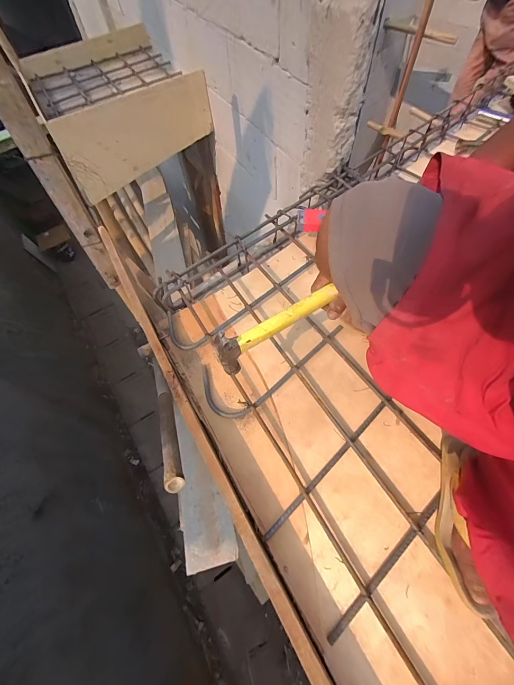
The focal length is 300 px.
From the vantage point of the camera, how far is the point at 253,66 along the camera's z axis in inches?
34.94

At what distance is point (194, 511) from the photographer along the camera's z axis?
101.7 centimetres

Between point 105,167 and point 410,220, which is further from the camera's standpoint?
point 105,167

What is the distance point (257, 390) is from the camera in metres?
0.610

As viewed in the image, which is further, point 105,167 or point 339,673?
point 105,167

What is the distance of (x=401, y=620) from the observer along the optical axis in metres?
0.432

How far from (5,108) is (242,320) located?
0.603m

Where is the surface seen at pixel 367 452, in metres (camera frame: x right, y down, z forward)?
(0.201, 0.199, 0.546)

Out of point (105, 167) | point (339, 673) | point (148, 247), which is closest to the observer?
point (339, 673)

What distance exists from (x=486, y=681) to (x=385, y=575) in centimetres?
15.7

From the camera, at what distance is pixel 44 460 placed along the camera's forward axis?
2.130m

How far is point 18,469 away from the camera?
1806mm

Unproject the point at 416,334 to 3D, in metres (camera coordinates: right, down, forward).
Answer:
(0.140, -0.007, 0.265)

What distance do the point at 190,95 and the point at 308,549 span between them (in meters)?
1.524

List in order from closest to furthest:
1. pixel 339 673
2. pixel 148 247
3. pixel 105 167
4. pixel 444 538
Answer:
pixel 339 673 → pixel 444 538 → pixel 105 167 → pixel 148 247

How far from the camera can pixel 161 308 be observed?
2.361 feet

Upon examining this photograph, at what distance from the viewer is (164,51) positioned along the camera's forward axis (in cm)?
134.9

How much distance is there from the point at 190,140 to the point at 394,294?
4.652ft

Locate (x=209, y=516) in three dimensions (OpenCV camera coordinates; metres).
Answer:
(-0.157, 0.578, 0.999)

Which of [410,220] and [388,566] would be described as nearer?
[410,220]

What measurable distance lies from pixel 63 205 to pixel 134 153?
664mm

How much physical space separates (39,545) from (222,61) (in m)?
2.396

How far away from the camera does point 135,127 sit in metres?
1.197
